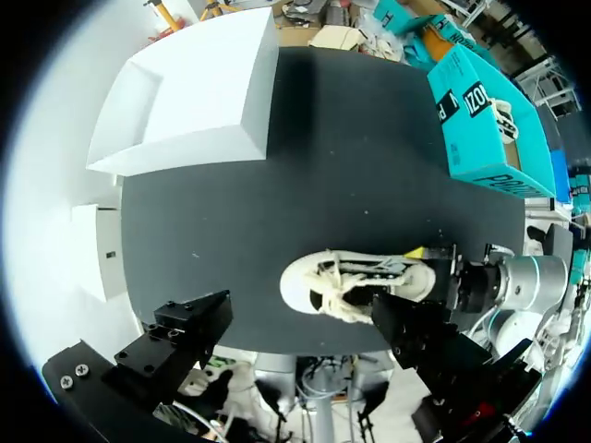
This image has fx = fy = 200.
### Is the spot at <458, 265> set back farther from the camera than the spot at <409, 181>? Answer yes or no.
no

### Roughly how far is the spot at <233, 235> from the spot at <450, 266> in the actual scene? [cm] A rough figure will do. Write numbers in words.
forty-four centimetres

### For this photo, is the spot at <165, 148> or the spot at <233, 235> closer to the camera?
the spot at <165, 148>

### Which of these is closer to the viewer: the spot at <332, 361> or the spot at <450, 266>?
the spot at <450, 266>

### camera to the spot at <290, 384> distance pls
[cm] A rough figure will do. Write numbers in words.
eighty centimetres

### What's the spatial distance between the spot at <332, 361> and the spot at <409, 181>? [cm] A rough figure will do. Write numbers in words.
one hundred nine centimetres

### How distant is the spot at <165, 148> from the spot at <290, 384>? [cm] A rough figure will do. Write numbers in words.
one hundred fourteen centimetres

